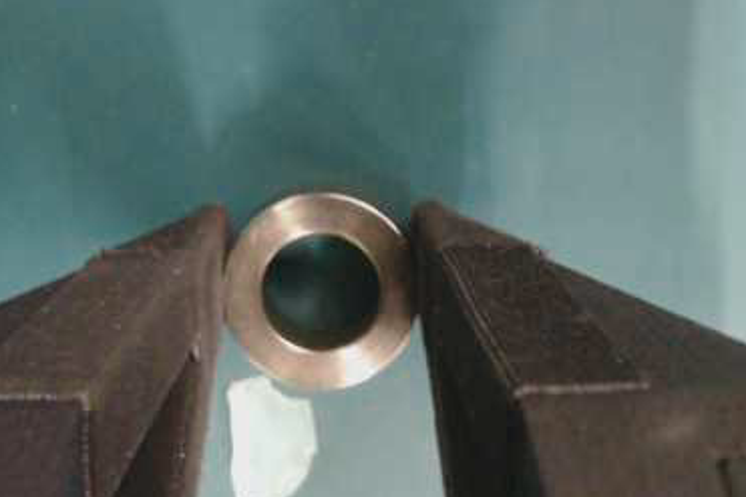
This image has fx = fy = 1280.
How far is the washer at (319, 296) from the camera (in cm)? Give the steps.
Real size ~ 2.3 cm
Edge pixels: (319, 194), (319, 389)
Apparent size = 389 - 194 = 195 px
Distance from the camera = focal length * real size / apparent size = 1280 * 2.3 / 195 = 15.1 cm
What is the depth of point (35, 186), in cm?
15.0
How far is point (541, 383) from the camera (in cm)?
7.9
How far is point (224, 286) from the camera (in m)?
0.144
